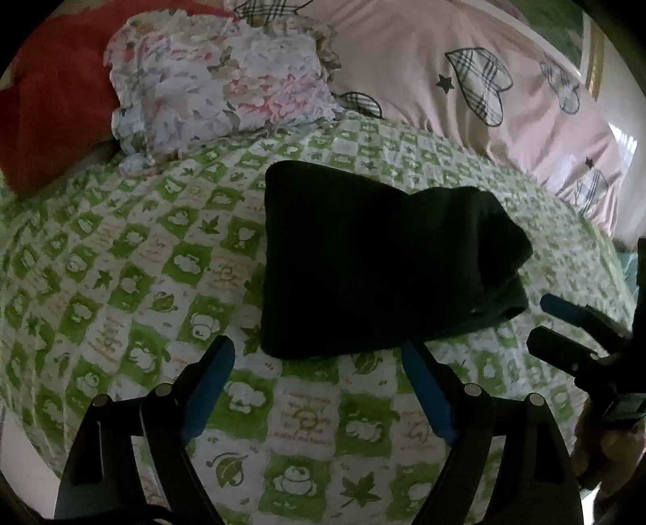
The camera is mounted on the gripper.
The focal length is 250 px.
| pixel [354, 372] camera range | 0.162 meters |
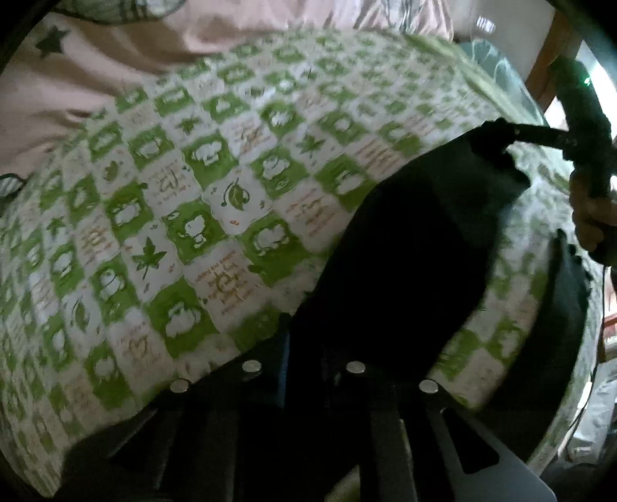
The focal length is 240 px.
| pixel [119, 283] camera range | 0.128 meters |
